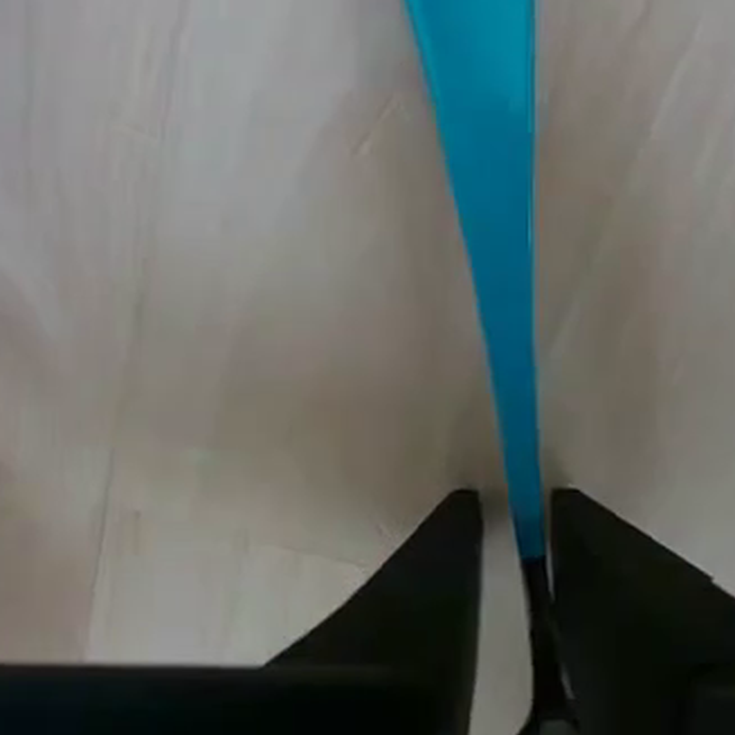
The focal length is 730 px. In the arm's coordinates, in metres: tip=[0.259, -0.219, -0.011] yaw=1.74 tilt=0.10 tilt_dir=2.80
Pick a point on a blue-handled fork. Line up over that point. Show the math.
Blue-handled fork: at (486, 230)
Spot straight below the gripper: (510, 518)
Gap right in the picture ≈ -0.005 m
Gap up in the picture ≈ 0.042 m
Picture right, in the arm's axes = (cos(yaw), sin(yaw)) = (cos(1.74), sin(1.74)) = (-0.168, 0.986)
Picture up, in the arm's axes = (-sin(yaw), cos(yaw)) = (-0.986, -0.168)
Move = gap right · picture right + gap up · picture up = -0.005 · (-0.168, 0.986) + 0.042 · (-0.986, -0.168) = (-0.041, -0.012) m
Goal = tip + move = (0.259, -0.219) + (-0.041, -0.012) = (0.218, -0.231) m
Length of the move = √((-0.041)² + (-0.012)²) = 0.043 m
Already lined up (within 0.02 m)? 0.043 ≥ 0.02, so no
